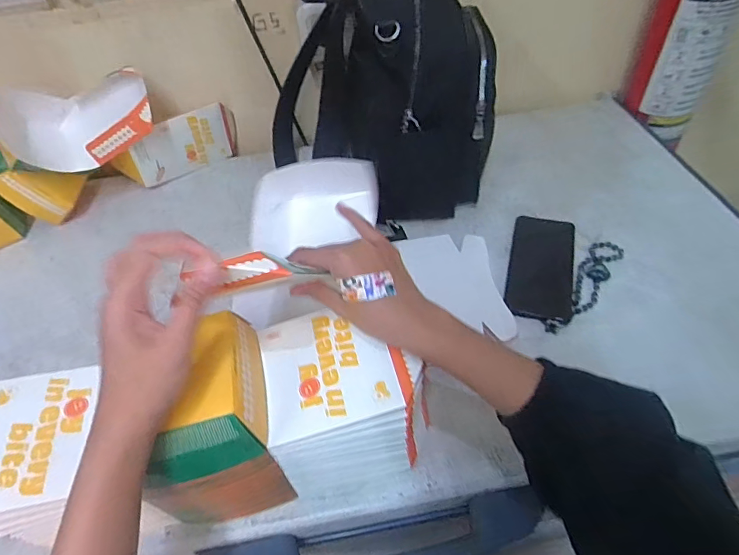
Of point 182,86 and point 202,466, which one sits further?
point 182,86

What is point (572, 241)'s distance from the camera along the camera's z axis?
0.600m

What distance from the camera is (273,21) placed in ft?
2.233

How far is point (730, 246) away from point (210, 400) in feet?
2.030

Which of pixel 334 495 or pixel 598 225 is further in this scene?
pixel 598 225

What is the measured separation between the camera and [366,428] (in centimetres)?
34.8

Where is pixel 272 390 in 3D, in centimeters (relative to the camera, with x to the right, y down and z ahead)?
(-7.8, 9.0, 36.3)

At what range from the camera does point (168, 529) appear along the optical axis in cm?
41.4

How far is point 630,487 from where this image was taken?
341mm

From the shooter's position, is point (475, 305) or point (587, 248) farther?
point (587, 248)

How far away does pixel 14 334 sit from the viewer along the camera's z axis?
0.574m

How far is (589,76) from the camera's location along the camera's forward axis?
2.909ft

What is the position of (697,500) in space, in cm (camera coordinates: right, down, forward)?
(23.3, 15.8, 32.1)

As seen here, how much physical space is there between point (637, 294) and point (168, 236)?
1.669 feet

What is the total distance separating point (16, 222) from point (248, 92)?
0.403m

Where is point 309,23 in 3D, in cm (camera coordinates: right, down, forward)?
(-8.5, -35.8, 63.8)

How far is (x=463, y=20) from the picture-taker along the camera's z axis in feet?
1.736

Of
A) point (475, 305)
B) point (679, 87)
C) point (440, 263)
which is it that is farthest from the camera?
point (679, 87)

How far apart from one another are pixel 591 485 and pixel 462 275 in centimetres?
27.2

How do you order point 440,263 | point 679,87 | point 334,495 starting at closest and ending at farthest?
point 334,495, point 440,263, point 679,87

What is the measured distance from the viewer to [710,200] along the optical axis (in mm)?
631

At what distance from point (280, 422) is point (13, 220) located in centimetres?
59.7

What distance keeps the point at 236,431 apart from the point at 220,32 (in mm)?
613
